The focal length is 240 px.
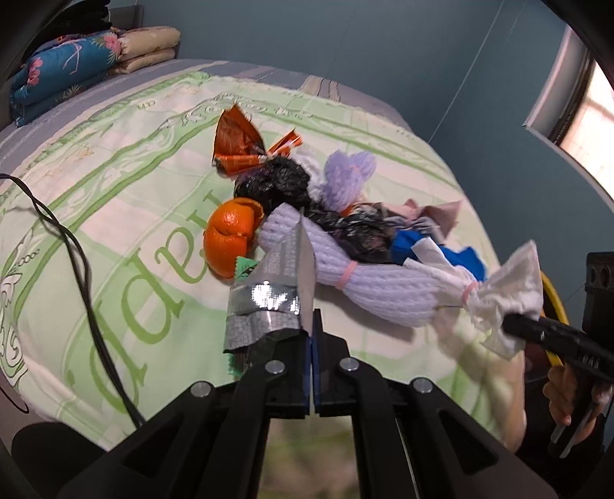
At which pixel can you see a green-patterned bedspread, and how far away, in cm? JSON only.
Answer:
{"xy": [115, 200], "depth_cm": 19.4}

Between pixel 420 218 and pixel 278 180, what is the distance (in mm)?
141

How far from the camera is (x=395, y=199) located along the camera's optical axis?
0.345 meters

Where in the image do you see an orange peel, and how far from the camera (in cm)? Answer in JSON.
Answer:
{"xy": [230, 240], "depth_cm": 17.2}

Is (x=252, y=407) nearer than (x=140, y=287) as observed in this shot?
Yes

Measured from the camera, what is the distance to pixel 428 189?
0.391 m

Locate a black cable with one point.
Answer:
(77, 250)

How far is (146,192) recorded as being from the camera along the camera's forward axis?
8.52 inches

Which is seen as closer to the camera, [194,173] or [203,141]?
[194,173]

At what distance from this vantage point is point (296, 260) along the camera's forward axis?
0.363ft

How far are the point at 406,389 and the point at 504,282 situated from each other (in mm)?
135

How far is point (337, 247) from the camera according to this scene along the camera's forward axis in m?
0.181

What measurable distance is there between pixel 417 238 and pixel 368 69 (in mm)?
1583

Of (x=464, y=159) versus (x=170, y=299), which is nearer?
(x=170, y=299)

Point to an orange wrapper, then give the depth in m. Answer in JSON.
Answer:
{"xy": [238, 148], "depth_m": 0.259}

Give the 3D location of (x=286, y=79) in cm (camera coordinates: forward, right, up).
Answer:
(93.6, -10.1, 92.2)

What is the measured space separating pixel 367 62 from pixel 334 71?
9.26 inches

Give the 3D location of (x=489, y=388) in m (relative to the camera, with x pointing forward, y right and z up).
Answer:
(0.169, 0.198, -0.138)

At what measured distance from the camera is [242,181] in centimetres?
21.0

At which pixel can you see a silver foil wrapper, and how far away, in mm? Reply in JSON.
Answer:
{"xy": [269, 296], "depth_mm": 103}

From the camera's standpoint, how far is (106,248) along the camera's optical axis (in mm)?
155

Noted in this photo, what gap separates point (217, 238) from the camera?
0.173 metres
